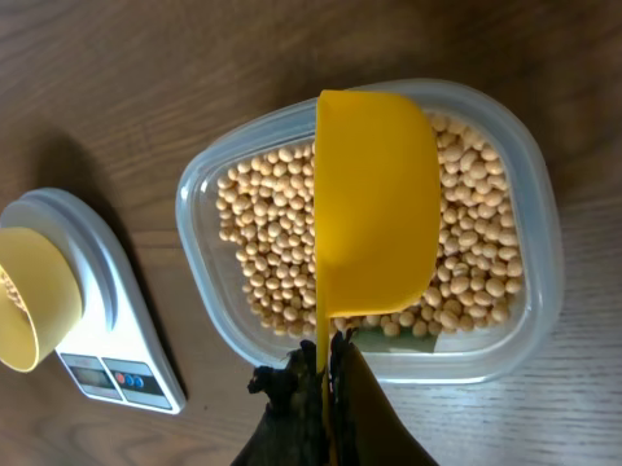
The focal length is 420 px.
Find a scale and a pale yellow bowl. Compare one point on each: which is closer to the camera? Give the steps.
Scale: pixel (112, 355), depth ≈ 38.0 cm
Pale yellow bowl: pixel (11, 251), depth ≈ 29.7 cm
Depths: 29.7 < 38.0
Closer to the camera: pale yellow bowl
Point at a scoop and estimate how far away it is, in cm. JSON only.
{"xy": [376, 155], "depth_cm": 9.9}
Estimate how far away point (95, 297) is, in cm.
33.2
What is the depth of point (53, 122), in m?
0.345
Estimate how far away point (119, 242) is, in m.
0.353
